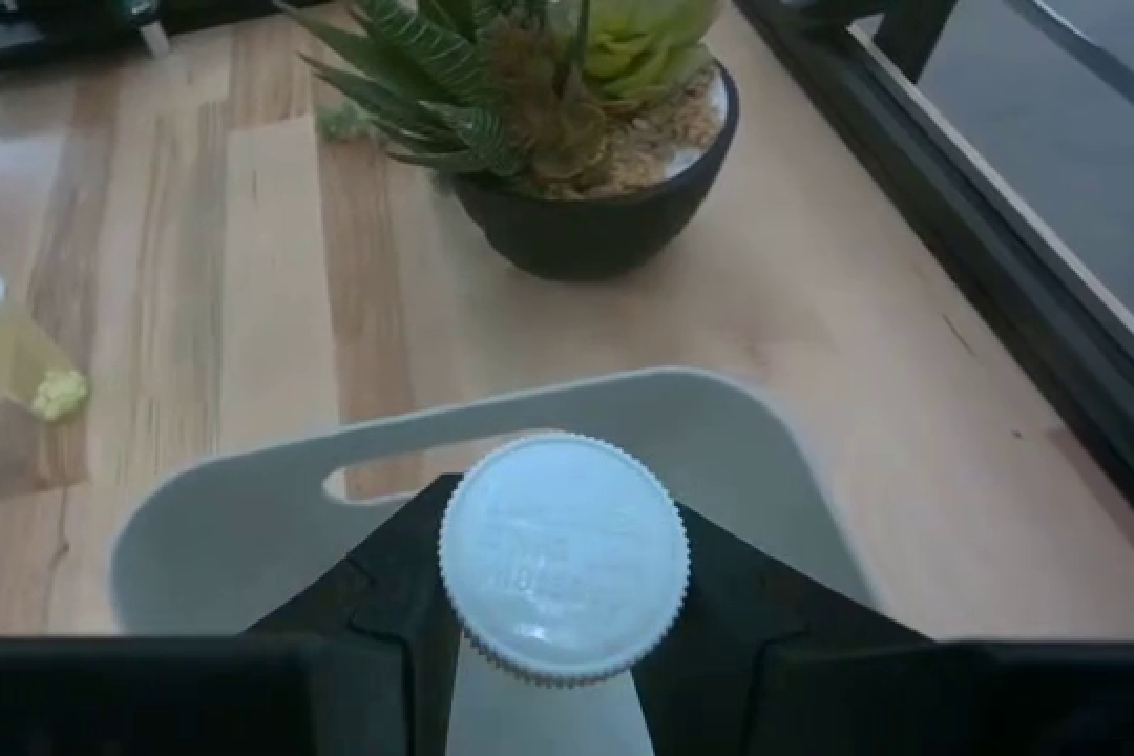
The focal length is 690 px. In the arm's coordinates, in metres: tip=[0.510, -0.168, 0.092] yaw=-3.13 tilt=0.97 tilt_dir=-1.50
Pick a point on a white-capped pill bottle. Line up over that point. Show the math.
White-capped pill bottle: at (563, 551)
Spot straight below the gripper: (535, 648)
Offset right in the picture ≈ 0.002 m
Offset up in the picture ≈ -0.021 m, ignoring height (the point only appears above the landing spot because of the viewpoint)
Picture right, in the arm's axes = (cos(yaw), sin(yaw)) = (cos(-3.13), sin(-3.13)) = (-1.000, -0.012)
Picture up, in the arm's axes = (-sin(yaw), cos(yaw)) = (0.012, -1.000)
Move = offset right * picture right + offset up * picture up = 0.002 * (-1.000, -0.012) + (-0.021) * (0.012, -1.000) = (-0.002, 0.021) m
New position = tip + move = (0.510, -0.168) + (-0.002, 0.021) = (0.508, -0.147) m
Distance to move = sqrt((-0.002)^2 + 0.021^2) = 0.021 m
Already lined up (within 0.02 m)? 0.021 >= 0.02, so no
